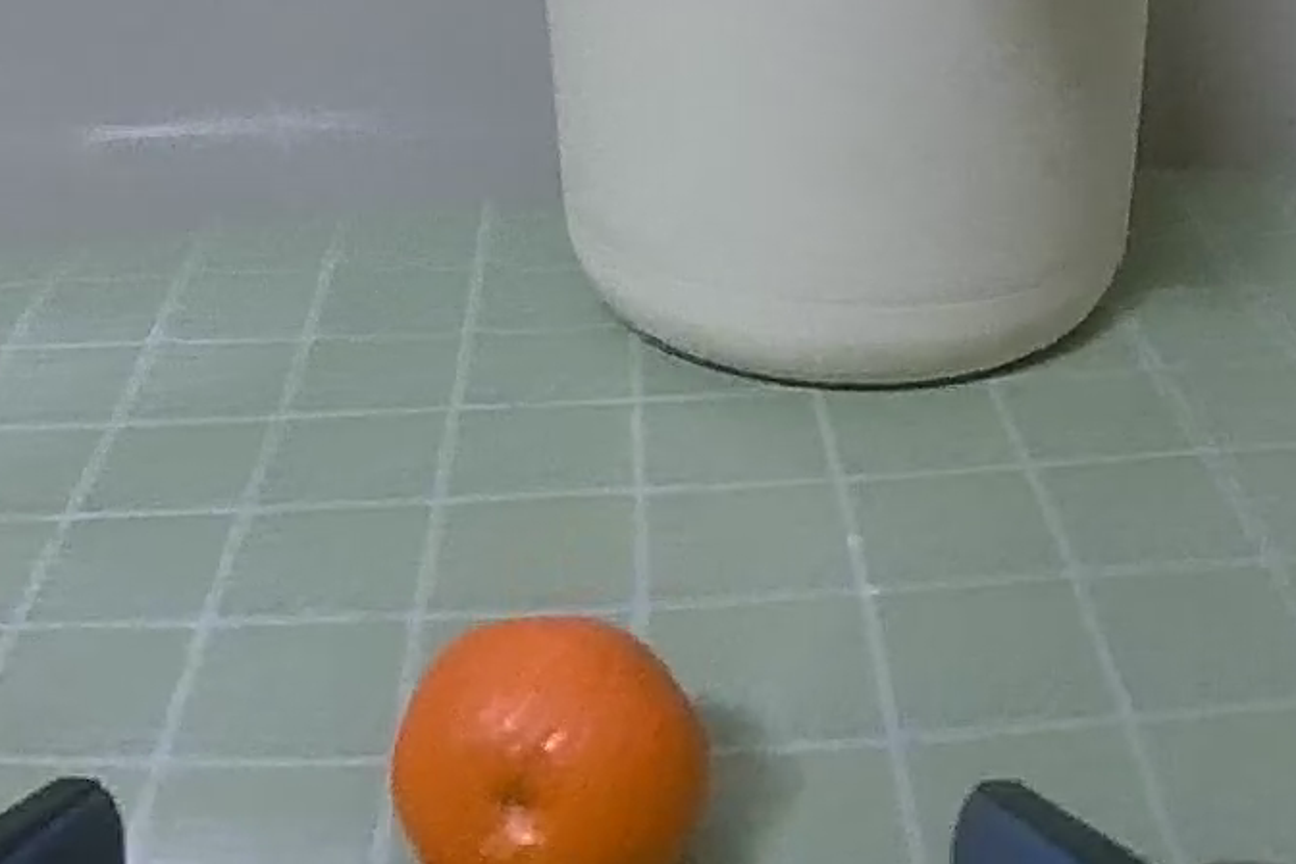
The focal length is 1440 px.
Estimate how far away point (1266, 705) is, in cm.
19.2
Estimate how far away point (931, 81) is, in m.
0.237
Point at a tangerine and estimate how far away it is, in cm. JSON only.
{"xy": [553, 753], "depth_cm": 15.8}
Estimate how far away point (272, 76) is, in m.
0.380
